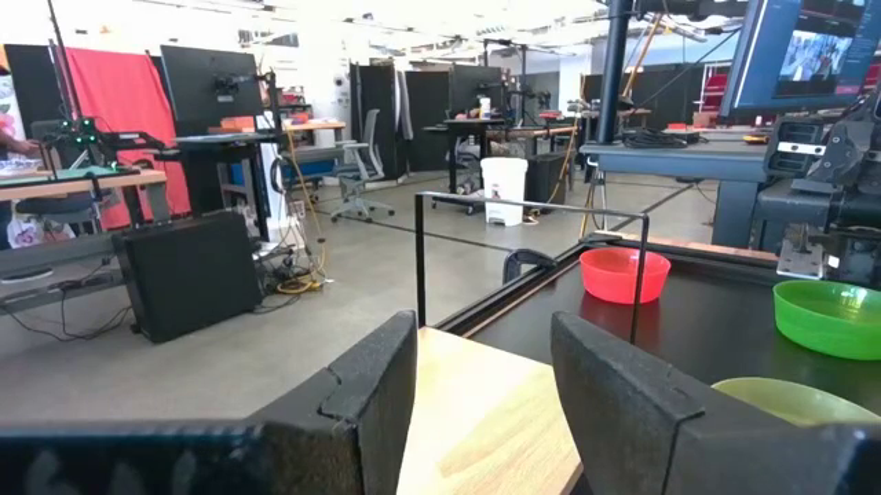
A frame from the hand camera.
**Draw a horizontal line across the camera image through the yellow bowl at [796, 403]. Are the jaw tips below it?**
no

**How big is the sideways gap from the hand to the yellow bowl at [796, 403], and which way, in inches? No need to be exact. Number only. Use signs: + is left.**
-10

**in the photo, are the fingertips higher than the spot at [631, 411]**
yes

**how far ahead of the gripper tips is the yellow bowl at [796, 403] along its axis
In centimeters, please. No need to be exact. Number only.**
18

